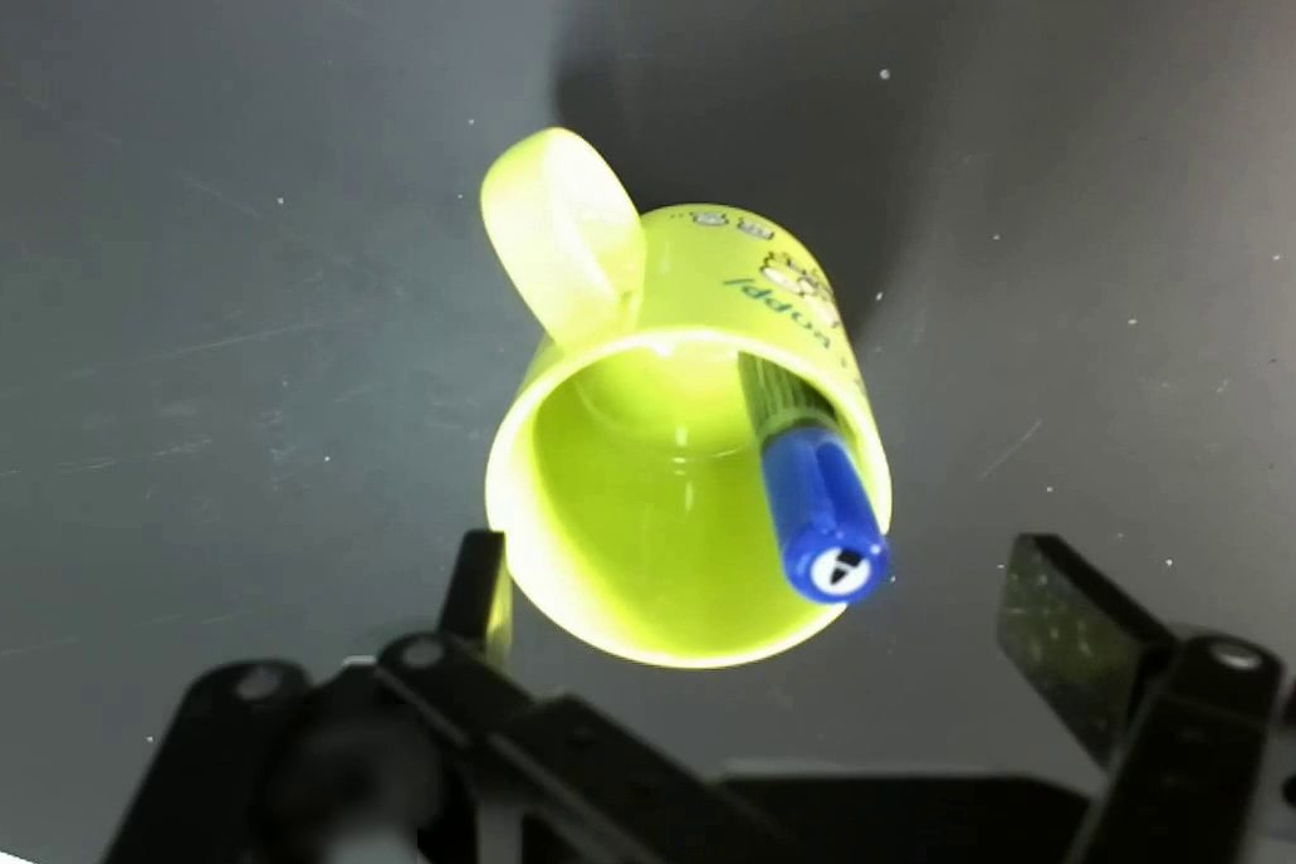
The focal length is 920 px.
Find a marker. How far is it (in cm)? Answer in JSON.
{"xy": [827, 530], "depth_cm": 15.0}
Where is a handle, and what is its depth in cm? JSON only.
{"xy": [560, 209], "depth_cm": 19.0}
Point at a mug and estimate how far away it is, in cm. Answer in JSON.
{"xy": [676, 291], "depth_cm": 19.6}
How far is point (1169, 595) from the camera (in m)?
0.30
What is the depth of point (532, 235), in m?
0.19
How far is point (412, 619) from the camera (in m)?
0.35
